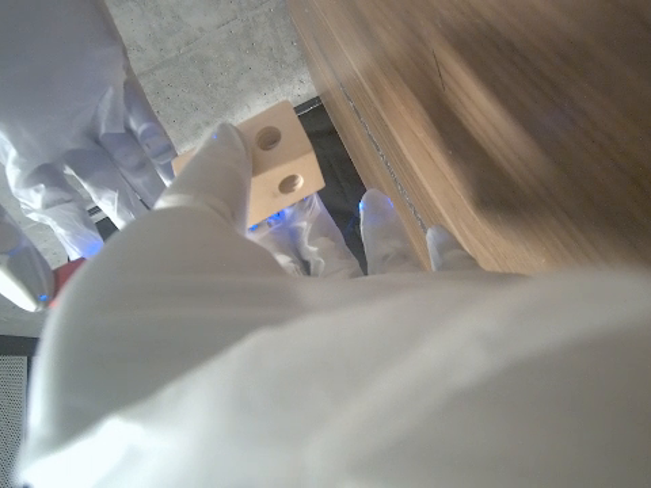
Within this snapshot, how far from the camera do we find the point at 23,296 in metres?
0.134

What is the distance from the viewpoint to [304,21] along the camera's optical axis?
536 mm

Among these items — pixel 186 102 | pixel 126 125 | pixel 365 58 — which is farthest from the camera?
pixel 186 102

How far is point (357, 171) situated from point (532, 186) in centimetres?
57.4

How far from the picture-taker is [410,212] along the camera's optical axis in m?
0.380

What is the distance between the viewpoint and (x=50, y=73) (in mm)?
156

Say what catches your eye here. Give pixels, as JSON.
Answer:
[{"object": "block", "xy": [278, 159]}]

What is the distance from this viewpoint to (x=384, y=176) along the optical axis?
44.3 centimetres

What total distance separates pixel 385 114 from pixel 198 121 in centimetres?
69.1

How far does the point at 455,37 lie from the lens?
0.151 metres

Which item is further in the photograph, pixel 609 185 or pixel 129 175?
pixel 129 175

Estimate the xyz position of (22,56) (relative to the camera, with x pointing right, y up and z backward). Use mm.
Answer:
(-139, 79, -147)

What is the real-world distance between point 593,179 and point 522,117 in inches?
1.49

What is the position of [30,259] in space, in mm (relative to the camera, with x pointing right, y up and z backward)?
(-125, -6, -134)

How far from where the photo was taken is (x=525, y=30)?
0.358 ft

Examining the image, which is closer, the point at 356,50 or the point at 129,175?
the point at 129,175

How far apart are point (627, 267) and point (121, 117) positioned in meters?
0.261

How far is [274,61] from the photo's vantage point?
0.788 meters
